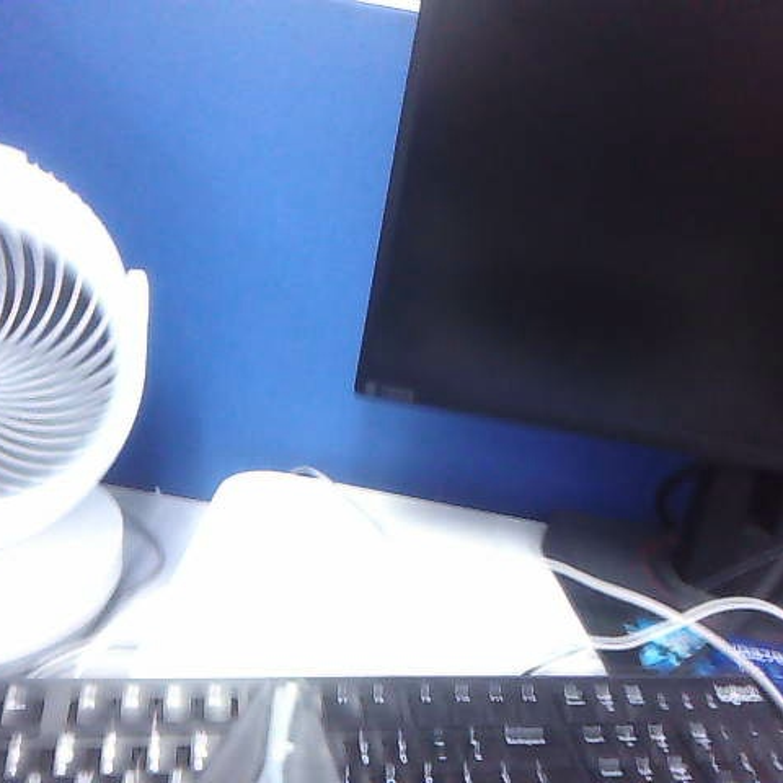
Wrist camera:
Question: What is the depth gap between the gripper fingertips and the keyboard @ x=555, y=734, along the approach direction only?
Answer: Approximately 18.1 cm.

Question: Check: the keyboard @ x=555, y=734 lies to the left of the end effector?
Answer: no

